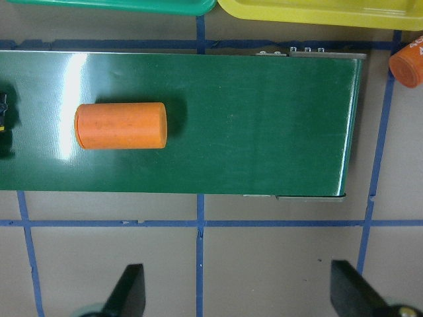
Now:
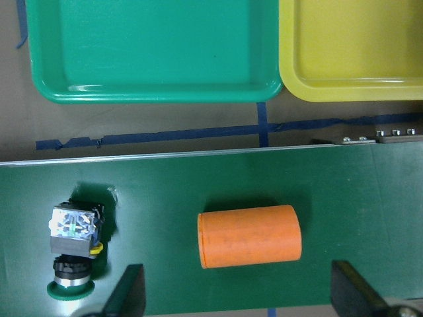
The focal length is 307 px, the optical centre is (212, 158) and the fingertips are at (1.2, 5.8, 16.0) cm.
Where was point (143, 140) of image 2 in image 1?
[91, 47]
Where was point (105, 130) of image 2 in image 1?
[56, 34]
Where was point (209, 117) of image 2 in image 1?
[152, 29]
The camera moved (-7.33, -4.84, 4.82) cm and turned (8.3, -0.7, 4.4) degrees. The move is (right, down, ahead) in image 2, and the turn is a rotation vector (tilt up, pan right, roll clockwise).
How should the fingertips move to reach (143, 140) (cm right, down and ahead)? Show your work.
Same point in image 1: (91, 47)
Lens distortion: small
Without the rotation = (91, 47) rotated by (-8.3, 0.7, -4.4) degrees = (94, 104)
Shift in x = 94 - 143 = -49 px
Pixels from centre = 94 - 212 = -118 px
Depth = (focal length × move right - pixels from centre × move ahead) / shift = (307 × (-7.33) - (-118) × 4.82) / (-49) = (-2250.31 - (-568.76)) / (-49) = -1681.55 / (-49) = 34.3 cm
Right of the camera = (x - centre x) × depth / focal length = (143 - 212) × 34.3 / 307 = -7.7 cm
Down from the camera = (y - centre y) × depth / focal length = (140 - 158) × 34.3 / 307 = -2.0 cm
From the fingertips = (right, down, depth) - fingertips = (-7.7, -2.0, 34.3) - (1.2, 5.8, 16.0) = (-8.9, -7.8, 18.3) cm
Between the fingers? no
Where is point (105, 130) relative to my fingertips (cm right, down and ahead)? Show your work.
Same point in image 1: (56, 34)
Lens distortion: small
Without the rotation = (56, 34) rotated by (-8.3, 0.7, -4.4) degrees = (60, 95)
Shift in x = 60 - 105 = -45 px
Pixels from centre = 60 - 212 = -152 px
Depth = (focal length × move right - pixels from centre × move ahead) / shift = (307 × (-7.33) - (-152) × 4.82) / (-45) = (-2250.31 - (-732.64)) / (-45) = -1517.67 / (-45) = 33.7 cm
Right of the camera = (x - centre x) × depth / focal length = (105 - 212) × 33.7 / 307 = -11.7 cm
Down from the camera = (y - centre y) × depth / focal length = (130 - 158) × 33.7 / 307 = -3.1 cm
From the fingertips = (right, down, depth) - fingertips = (-11.7, -3.1, 33.7) - (1.2, 5.8, 16.0) = (-12.9, -8.9, 17.7) cm
Between the fingers? no
